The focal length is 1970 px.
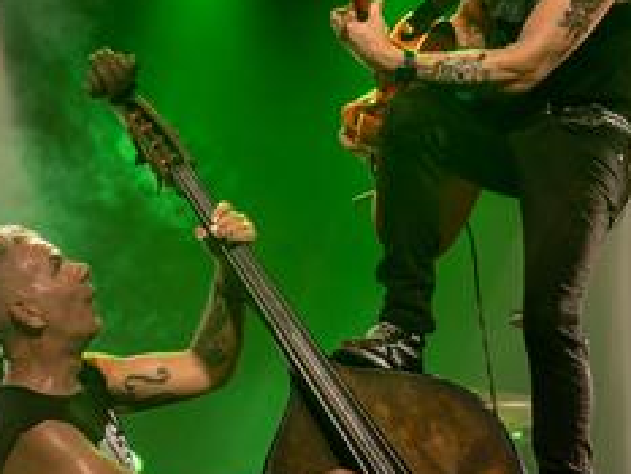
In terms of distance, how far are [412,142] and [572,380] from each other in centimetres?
72

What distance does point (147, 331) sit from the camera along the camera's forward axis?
12181 mm

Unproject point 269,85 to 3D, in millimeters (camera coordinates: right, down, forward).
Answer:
(-287, -945, 12282)

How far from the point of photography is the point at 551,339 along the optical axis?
4833mm

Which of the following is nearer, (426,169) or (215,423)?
(426,169)

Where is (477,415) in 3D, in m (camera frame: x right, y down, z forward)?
(0.39, 0.43, 4.77)

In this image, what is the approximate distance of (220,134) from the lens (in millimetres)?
12200

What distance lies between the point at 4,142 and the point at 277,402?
2356 mm

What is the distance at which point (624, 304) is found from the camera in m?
12.2

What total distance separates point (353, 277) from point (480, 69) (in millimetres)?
7460

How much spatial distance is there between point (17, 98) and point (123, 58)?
7472 millimetres

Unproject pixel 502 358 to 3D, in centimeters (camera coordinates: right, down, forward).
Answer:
(117, 76, 1233)

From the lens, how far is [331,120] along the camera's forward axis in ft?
40.1

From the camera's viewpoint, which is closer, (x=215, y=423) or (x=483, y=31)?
(x=483, y=31)

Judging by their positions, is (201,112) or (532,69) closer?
(532,69)

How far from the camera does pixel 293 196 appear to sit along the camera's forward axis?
40.1 ft

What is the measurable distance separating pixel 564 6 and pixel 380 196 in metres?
0.69

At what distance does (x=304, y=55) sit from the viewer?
1228 cm

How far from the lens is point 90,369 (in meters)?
5.69

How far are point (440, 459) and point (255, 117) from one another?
7.69 meters

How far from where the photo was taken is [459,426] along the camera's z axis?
4.74 metres
